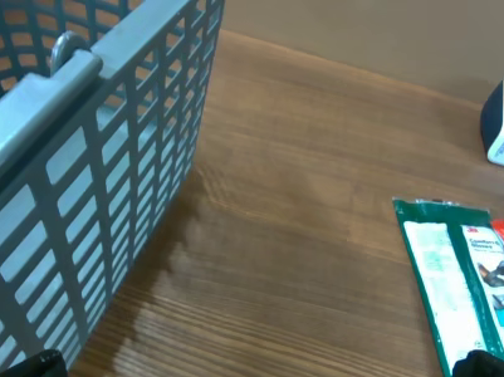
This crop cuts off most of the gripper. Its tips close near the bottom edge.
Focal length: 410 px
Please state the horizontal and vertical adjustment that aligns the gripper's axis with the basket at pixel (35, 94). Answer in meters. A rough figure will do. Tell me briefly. Go 0.08 meters left and 0.05 meters up.
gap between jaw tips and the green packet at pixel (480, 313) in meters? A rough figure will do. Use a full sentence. Distance from the claw tips to the green packet at pixel (480, 313) is estimated at 0.41 meters.
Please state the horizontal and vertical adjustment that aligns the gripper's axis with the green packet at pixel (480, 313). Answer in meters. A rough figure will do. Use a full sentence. It's 0.22 meters right and 0.20 meters down in the gripper's frame.
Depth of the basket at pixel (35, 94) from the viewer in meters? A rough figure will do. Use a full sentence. The range from the camera to the basket at pixel (35, 94) is 0.14 meters.
